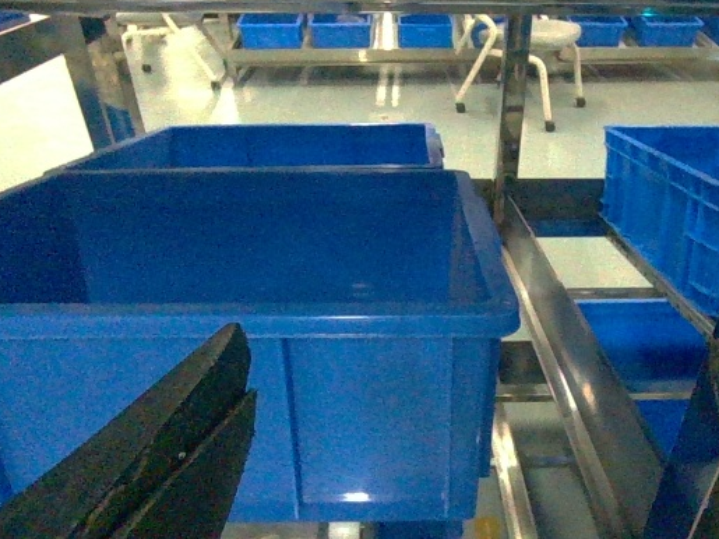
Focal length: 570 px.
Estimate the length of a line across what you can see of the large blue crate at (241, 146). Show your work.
Real span ≈ 48.2 cm
Endpoints: (110, 147), (441, 145)
Span in pixels = √((441 − 110)² + (147 − 145)²) = 331 px
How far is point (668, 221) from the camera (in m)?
0.75
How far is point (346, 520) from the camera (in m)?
0.38
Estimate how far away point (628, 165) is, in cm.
90.5
